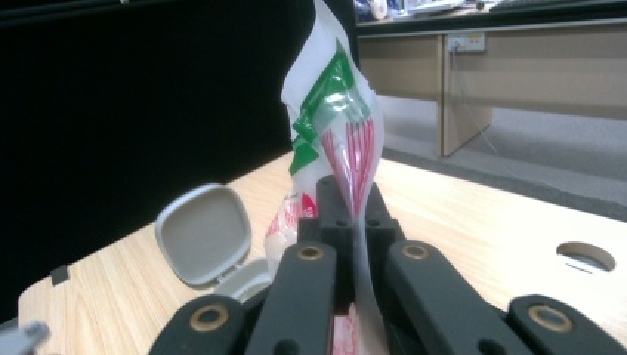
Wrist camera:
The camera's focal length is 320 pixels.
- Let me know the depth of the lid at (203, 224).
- 26.4 cm
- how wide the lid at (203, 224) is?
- 7.4 cm
